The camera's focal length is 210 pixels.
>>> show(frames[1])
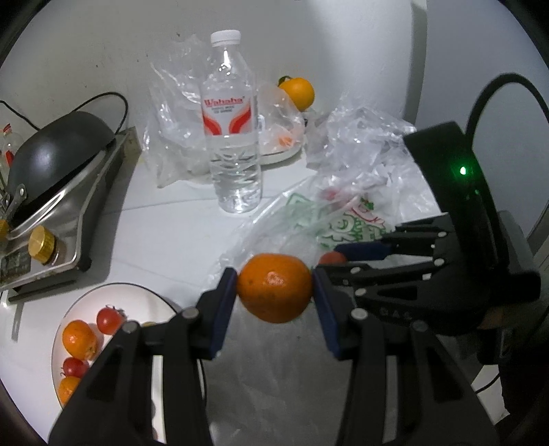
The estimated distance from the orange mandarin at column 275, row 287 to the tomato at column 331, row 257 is 4 inches.
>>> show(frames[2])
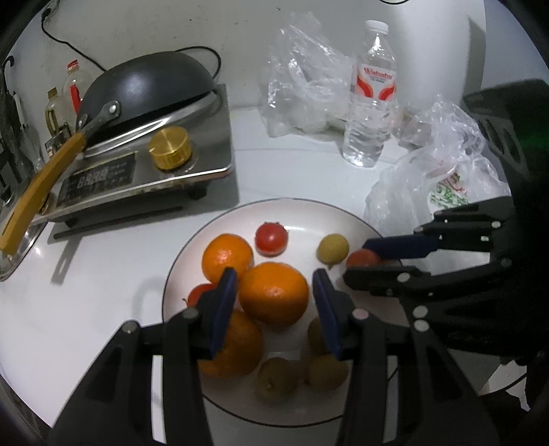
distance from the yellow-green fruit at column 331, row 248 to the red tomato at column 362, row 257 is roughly 1 inch
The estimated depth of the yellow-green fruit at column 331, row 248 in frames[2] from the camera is 6 inches.
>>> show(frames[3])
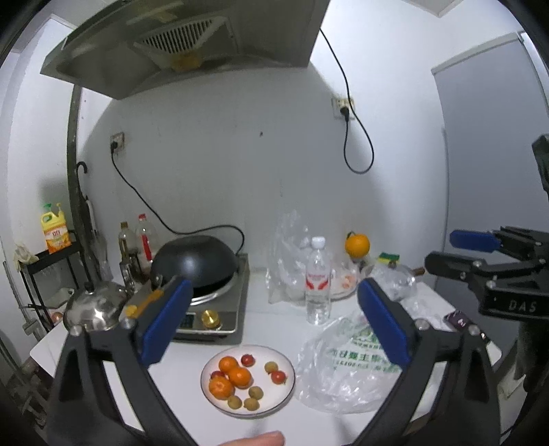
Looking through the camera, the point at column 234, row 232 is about 32 inches away.
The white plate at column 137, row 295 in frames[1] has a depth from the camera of 6 inches.
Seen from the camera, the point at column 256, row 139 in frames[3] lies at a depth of 29 inches.
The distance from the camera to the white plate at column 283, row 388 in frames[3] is 12 inches.
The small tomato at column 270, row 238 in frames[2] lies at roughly 6 inches from the camera.
